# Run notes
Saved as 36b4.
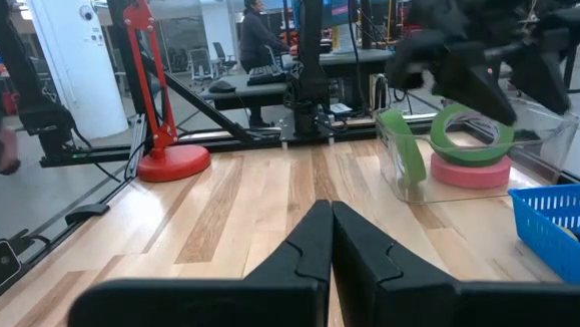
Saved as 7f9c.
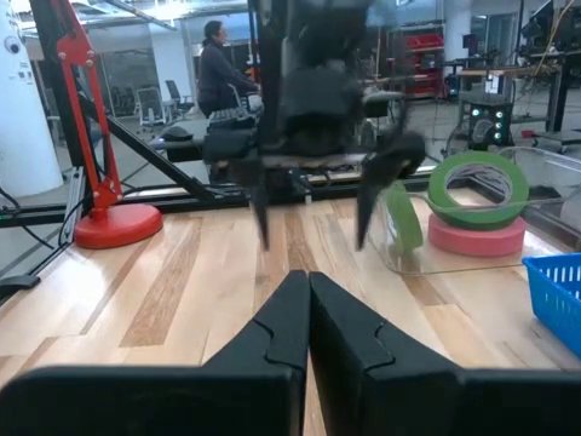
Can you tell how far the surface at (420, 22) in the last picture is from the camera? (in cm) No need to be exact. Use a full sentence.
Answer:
Looking through the camera, the surface at (420, 22) in the last picture is about 423 cm away.
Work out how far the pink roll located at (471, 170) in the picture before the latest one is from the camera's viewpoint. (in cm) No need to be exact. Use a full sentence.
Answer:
The z-distance from the camera to the pink roll located at (471, 170) in the picture before the latest one is 48 cm.
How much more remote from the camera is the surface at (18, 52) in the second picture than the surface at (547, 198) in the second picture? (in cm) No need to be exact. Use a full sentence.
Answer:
Seen from the camera, the surface at (18, 52) in the second picture lies further off than the surface at (547, 198) in the second picture by about 252 cm.
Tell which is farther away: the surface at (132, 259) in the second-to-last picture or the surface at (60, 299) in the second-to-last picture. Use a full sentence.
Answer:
Comparing the surface at (132, 259) in the second-to-last picture with the surface at (60, 299) in the second-to-last picture, the object at greater depth is the surface at (132, 259) in the second-to-last picture.
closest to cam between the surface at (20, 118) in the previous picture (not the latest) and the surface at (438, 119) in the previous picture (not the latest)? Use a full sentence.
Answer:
In the comparison between the surface at (20, 118) in the previous picture (not the latest) and the surface at (438, 119) in the previous picture (not the latest), the closer to the camera is the surface at (438, 119) in the previous picture (not the latest).
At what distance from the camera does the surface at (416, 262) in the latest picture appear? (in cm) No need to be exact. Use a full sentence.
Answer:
The scene depth at the surface at (416, 262) in the latest picture is 50 cm.
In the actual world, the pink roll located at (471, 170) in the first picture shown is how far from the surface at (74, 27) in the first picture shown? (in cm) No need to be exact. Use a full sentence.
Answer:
The Euclidean distance from the pink roll located at (471, 170) in the first picture shown to the surface at (74, 27) in the first picture shown measures 375 cm.
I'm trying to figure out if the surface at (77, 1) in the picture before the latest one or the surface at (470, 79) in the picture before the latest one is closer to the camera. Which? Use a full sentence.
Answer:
The nearer to the camera, of the surface at (77, 1) in the picture before the latest one and the surface at (470, 79) in the picture before the latest one, is the surface at (470, 79) in the picture before the latest one.
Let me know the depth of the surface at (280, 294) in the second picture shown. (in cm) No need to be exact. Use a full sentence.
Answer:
The distance from the camera to the surface at (280, 294) in the second picture shown is 9 cm.
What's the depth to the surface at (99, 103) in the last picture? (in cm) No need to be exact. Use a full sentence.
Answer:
The range from the camera to the surface at (99, 103) in the last picture is 61 cm.
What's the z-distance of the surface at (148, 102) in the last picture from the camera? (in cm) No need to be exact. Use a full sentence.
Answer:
From where the picture was taken, the surface at (148, 102) in the last picture is about 413 cm away.
